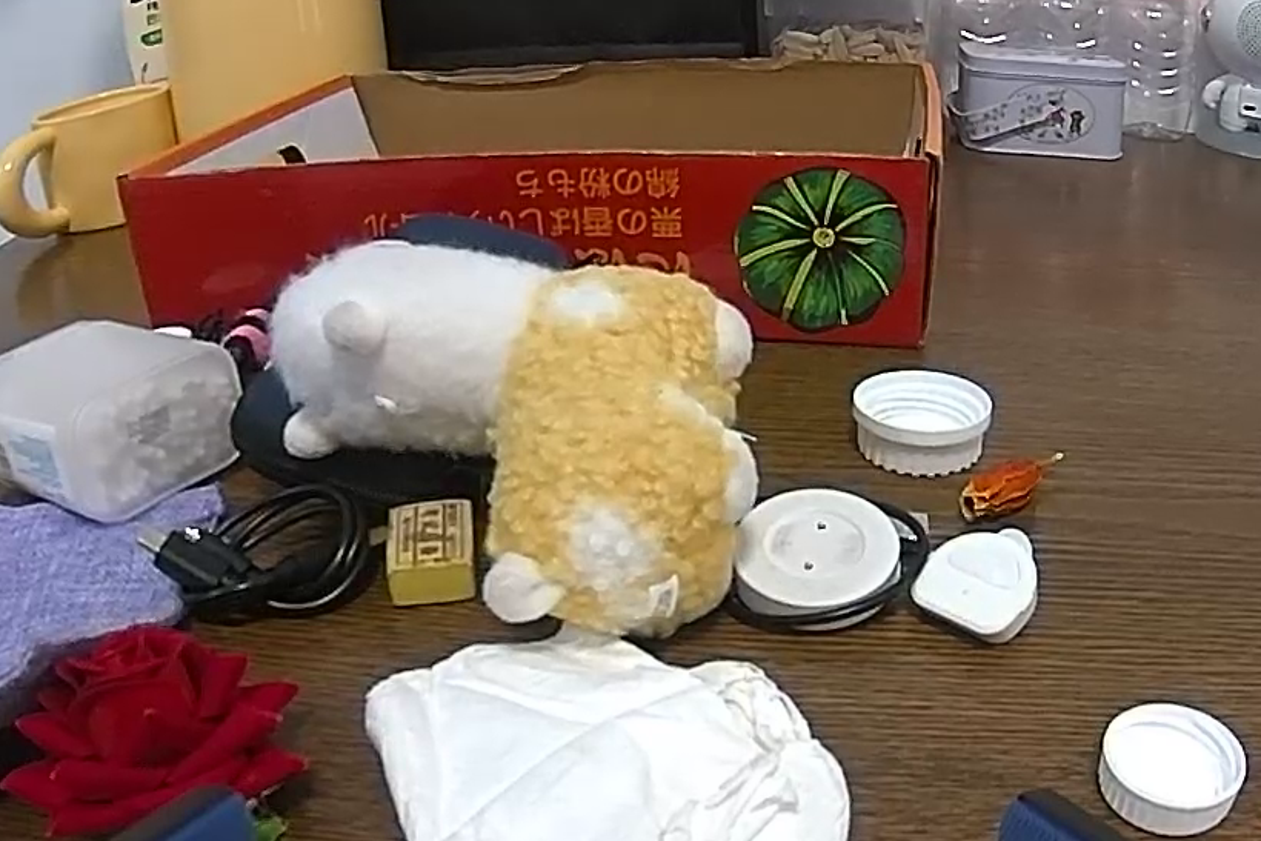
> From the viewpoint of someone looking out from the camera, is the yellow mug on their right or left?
left
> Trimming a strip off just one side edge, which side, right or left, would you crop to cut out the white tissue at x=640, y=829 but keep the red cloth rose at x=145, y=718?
right
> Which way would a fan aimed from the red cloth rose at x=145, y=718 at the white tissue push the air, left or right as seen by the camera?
right
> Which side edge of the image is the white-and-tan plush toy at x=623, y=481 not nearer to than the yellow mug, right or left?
left
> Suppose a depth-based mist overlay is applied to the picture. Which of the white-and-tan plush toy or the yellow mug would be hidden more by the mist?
the yellow mug
